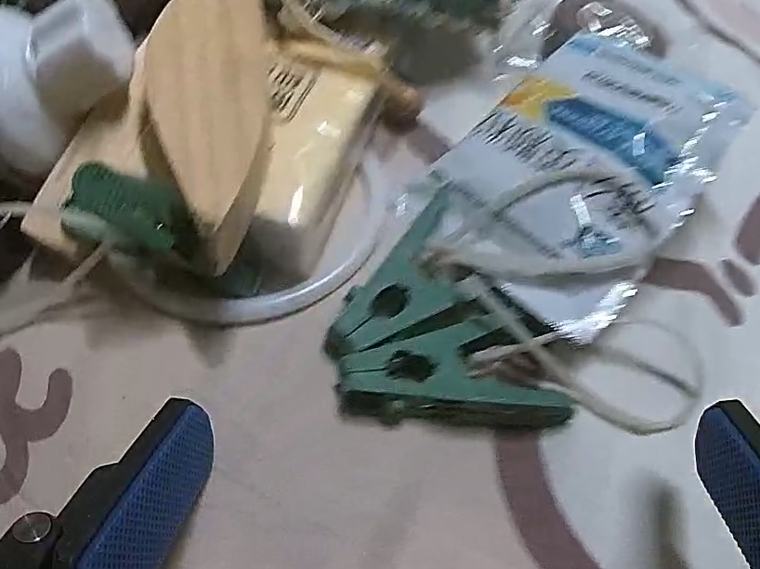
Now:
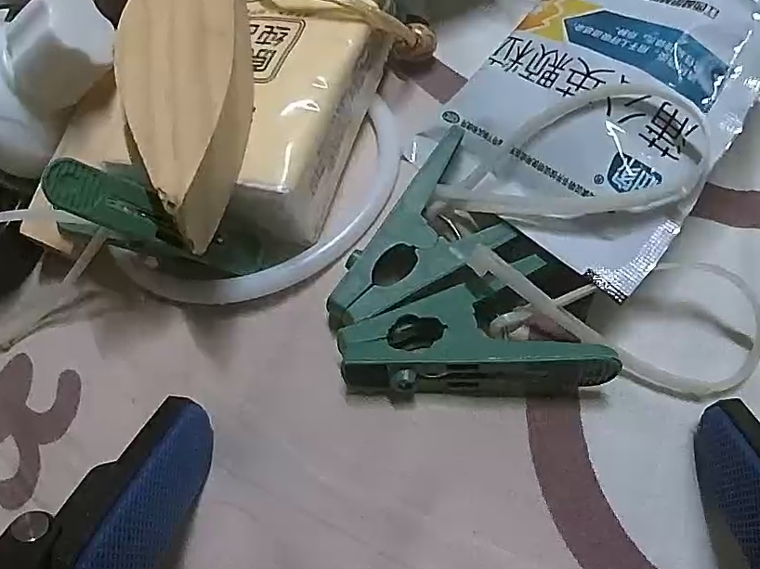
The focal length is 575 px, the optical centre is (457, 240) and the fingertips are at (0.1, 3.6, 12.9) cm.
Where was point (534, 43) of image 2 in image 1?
[516, 119]
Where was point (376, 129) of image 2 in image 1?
[366, 178]
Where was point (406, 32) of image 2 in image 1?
[401, 93]
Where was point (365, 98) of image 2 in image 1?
[361, 149]
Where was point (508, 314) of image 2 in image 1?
[485, 351]
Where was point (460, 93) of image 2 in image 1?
[446, 156]
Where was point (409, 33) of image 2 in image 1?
[403, 94]
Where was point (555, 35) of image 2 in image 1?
[534, 115]
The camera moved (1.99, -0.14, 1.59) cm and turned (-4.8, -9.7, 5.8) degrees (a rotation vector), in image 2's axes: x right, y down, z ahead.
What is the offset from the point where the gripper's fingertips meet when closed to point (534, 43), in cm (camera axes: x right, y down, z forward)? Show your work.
In image 1: (516, 119)
Lens distortion: small
Without the rotation = (516, 119) rotated by (4.8, 9.7, -5.8) degrees = (604, 52)
Disparity in x = 604 − 534 = 70 px
Pixels from centre = 604 − 457 = 147 px
Depth = (focal length × move right − pixels from centre × move ahead) ÷ disparity = (575 × 1.99 − 147 × 1.59) ÷ 70 = (1144.25 − 233.73) ÷ 70 = 910.52 ÷ 70 = 13.0 cm
Right of the camera ≈ 1.8 cm
Down from the camera ≈ -4.7 cm
Offset = (right, down, depth) − fingertips = (1.8, -4.7, 13.0) − (0.1, 3.6, 12.9) = (1.7, -8.3, 0.1) cm
Between the fingers? no
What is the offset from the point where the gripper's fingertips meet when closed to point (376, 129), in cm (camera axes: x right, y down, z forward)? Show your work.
In image 1: (366, 178)
Lens distortion: small
Without the rotation = (366, 178) rotated by (4.8, 9.7, -5.8) degrees = (455, 134)
Disparity in x = 455 − 376 = 79 px
Pixels from centre = 455 − 457 = -2 px
Depth = (focal length × move right − pixels from centre × move ahead) ÷ disparity = (575 × 1.99 − (-2) × 1.59) ÷ 79 = (1144.25 − (-3.18)) ÷ 79 = 1147.43 ÷ 79 = 14.5 cm
Right of the camera = (x − centre x) × depth ÷ focal length = (376 − 457) × 14.5 ÷ 575 = -2.0 cm
Down from the camera = (y − centre y) × depth ÷ focal length = (129 − 240) × 14.5 ÷ 575 = -2.8 cm
Offset = (right, down, depth) − fingertips = (-2.0, -2.8, 14.5) − (0.1, 3.6, 12.9) = (-2.1, -6.4, 1.6) cm
Between the fingers? no
